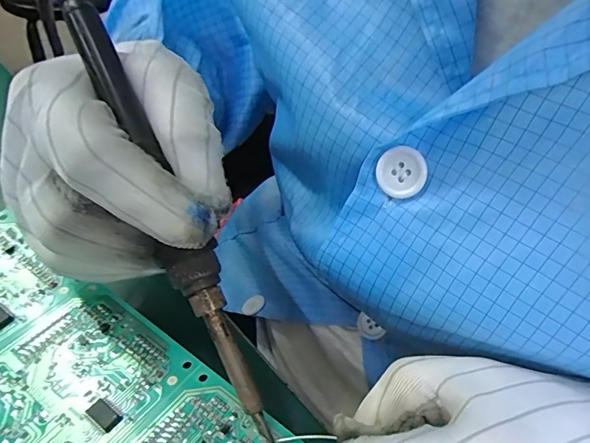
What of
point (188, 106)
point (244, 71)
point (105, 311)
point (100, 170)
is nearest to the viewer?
point (100, 170)

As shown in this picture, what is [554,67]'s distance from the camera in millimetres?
122

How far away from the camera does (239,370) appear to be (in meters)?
0.172

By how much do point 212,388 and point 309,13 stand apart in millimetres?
167

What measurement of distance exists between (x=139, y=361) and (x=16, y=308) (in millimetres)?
68

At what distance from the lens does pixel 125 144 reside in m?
0.160

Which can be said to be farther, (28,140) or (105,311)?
(105,311)

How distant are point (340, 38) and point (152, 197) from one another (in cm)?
10.4

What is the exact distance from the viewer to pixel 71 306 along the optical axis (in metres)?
0.219

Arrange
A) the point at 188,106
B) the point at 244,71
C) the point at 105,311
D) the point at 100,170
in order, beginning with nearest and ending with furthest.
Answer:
the point at 100,170, the point at 188,106, the point at 105,311, the point at 244,71

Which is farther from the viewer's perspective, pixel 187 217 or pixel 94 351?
pixel 94 351

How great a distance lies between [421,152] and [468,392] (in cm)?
8.8

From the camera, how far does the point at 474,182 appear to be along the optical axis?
154 mm

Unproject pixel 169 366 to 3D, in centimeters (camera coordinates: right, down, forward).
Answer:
(-5.5, 6.4, 19.7)

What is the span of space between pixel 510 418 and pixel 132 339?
0.529 feet

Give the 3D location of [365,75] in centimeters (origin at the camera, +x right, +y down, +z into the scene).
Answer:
(3.0, -6.1, 18.9)

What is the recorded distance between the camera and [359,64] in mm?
190

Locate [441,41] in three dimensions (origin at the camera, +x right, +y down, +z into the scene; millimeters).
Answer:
(55, -67, 167)

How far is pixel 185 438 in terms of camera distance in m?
0.175

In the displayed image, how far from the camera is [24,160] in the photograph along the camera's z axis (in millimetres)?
170

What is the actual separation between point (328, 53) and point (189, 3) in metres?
0.126

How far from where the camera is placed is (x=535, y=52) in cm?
12.5

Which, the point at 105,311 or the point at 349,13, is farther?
the point at 105,311
